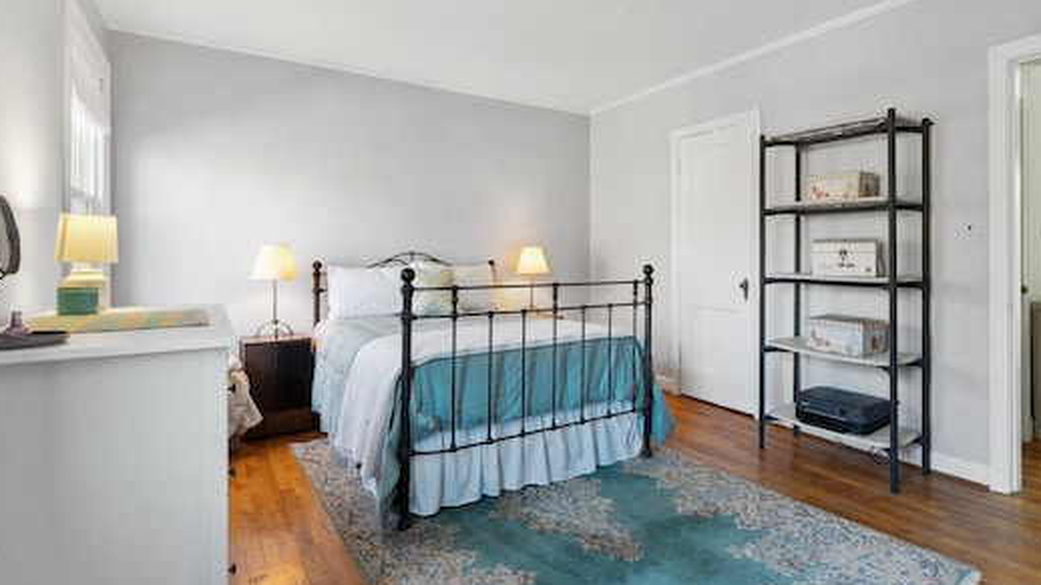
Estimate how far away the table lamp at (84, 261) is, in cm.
203.7
